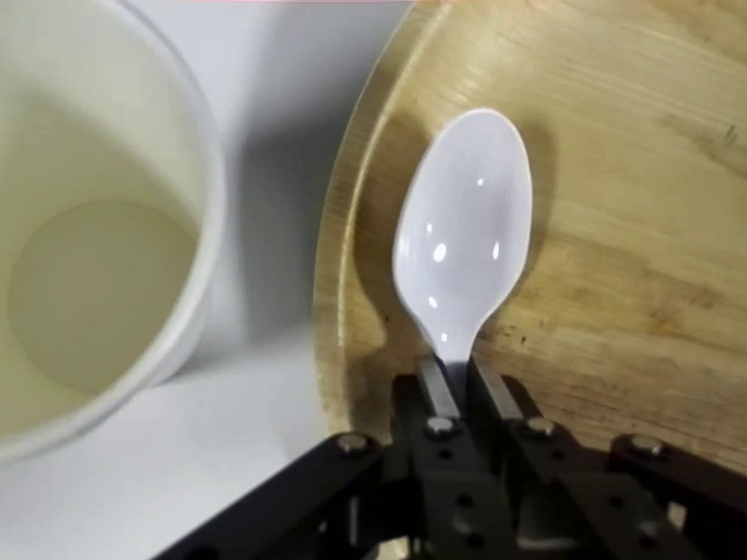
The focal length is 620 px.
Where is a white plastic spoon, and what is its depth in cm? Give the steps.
Location: (465, 211)
Endpoints: (425, 337), (507, 119)
Size in pixels = √((507 - 425)² + (337 - 119)²) = 233 px
True size ≈ 6.0 cm
Distance from the camera = focal length × true size / size in pixels = 620 × 6.0 / 233 = 16.0 cm
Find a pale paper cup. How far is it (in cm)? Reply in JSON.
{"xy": [90, 298], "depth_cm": 16.8}
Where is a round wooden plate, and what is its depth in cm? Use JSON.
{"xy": [711, 298], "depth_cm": 17.1}
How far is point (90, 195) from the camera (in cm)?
16.8
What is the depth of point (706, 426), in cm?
17.2
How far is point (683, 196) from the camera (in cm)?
17.0
